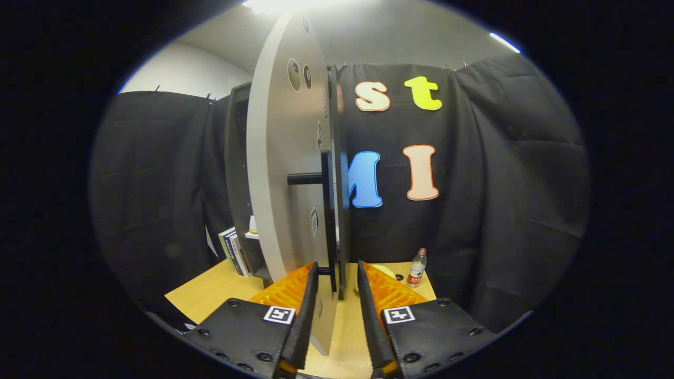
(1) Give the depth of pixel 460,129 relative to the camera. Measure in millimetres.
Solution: 651 mm
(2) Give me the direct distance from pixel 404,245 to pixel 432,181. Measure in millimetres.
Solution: 420 mm
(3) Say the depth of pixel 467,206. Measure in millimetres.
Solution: 708 mm
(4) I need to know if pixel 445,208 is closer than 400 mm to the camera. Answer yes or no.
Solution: no
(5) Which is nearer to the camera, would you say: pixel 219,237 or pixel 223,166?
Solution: pixel 219,237
